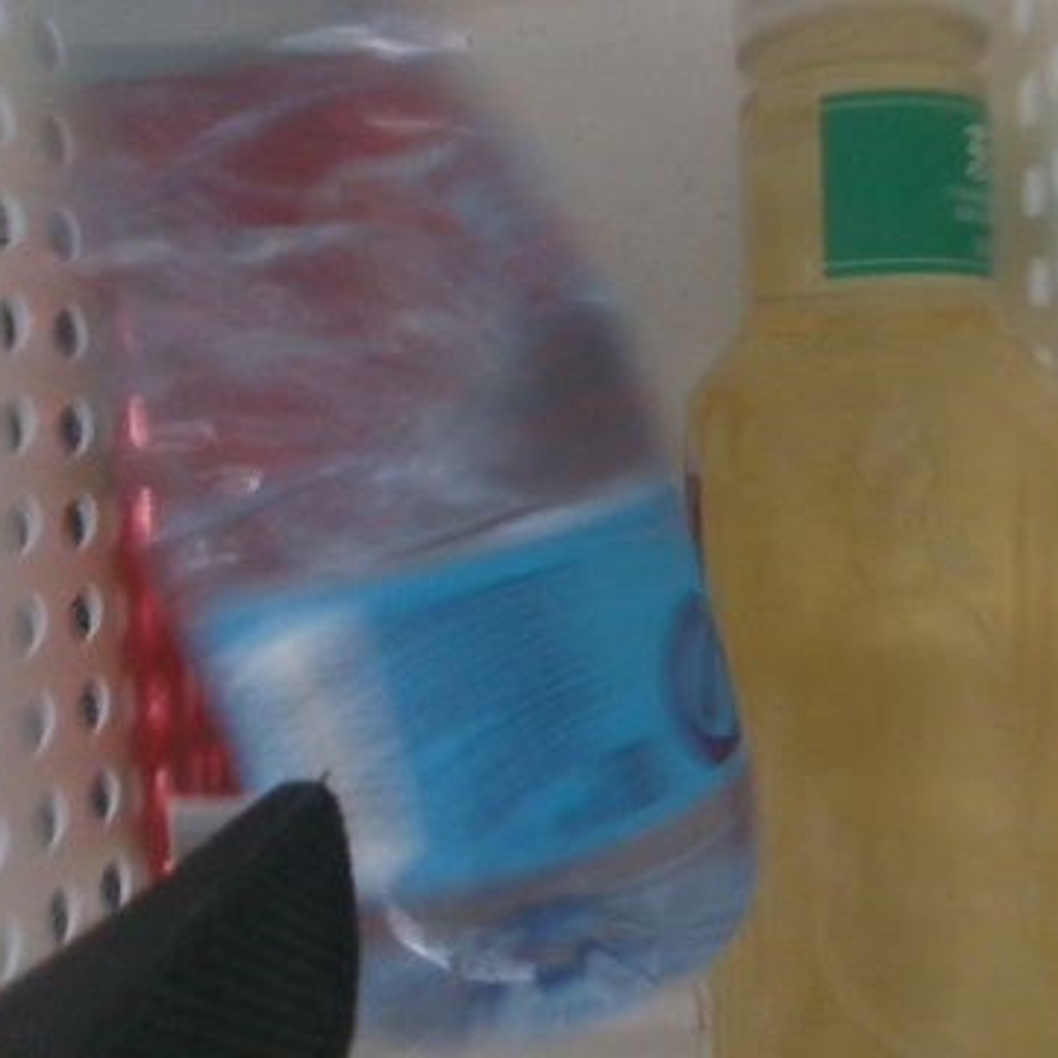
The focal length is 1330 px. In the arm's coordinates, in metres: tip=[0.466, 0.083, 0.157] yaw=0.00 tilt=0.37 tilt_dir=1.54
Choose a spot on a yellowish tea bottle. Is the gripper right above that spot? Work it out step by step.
Yellowish tea bottle: at (889, 589)
Going straight down, the gripper lands at: (747, 733)
Gap right in the picture: about 0.023 m
Gap up in the picture: about 0.017 m
Picture right, in the arm's axes = (cos(yaw), sin(yaw)) = (cos(0.00), sin(0.00)) = (1.000, 0.000)
Picture up, in the arm's axes = (-sin(yaw), cos(yaw)) = (0.000, 1.000)
Move = gap right * picture right + gap up * picture up = 0.023 * (1.000, 0.000) + 0.017 * (0.000, 1.000) = (0.023, 0.017) m
Target = tip + move = (0.466, 0.083) + (0.023, 0.017) = (0.489, 0.100) m
Distance to move = sqrt(0.023^2 + 0.017^2) = 0.029 m
Lined up (within 0.02 m)? 0.029 >= 0.02, so no
